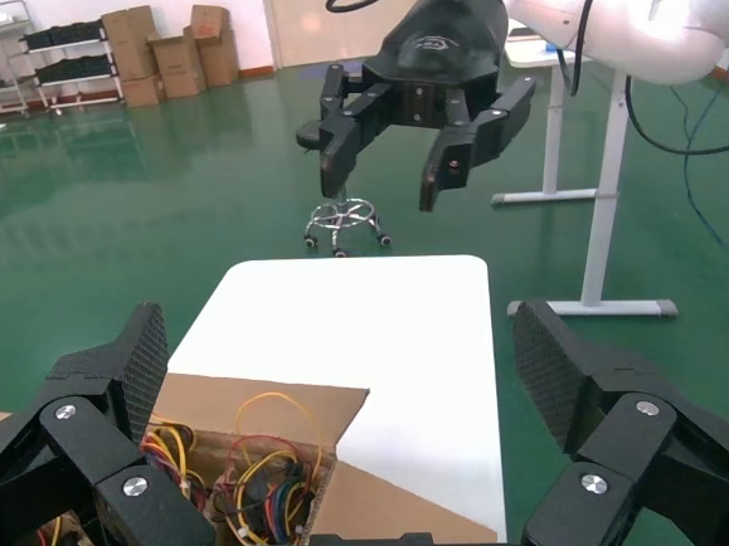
Q: Distance of the point at (262, 214) from camera < 2 metres?
A: No.
Q: How far does the point at (465, 269) lie from the point of view of this shot?
A: Approximately 1.17 metres.
Q: Taking 1 metre as the threshold, is the point at (302, 413) beyond it from the camera?
A: No.
Q: For this image, determine the depth of the point at (300, 457).
A: Approximately 0.42 metres.
Q: Estimate how far from the lens the point at (281, 224) is.
A: Approximately 2.92 metres.
Q: Tell me which of the point at (607, 307) and the point at (1, 108) sits nearer to the lens.
A: The point at (607, 307).
Q: how far is it the point at (262, 214) to the point at (607, 307)
A: Approximately 1.81 metres.
Q: Estimate, in the real 3D scene, the distance from the point at (300, 457) to the point at (465, 269).
A: Approximately 0.80 metres.
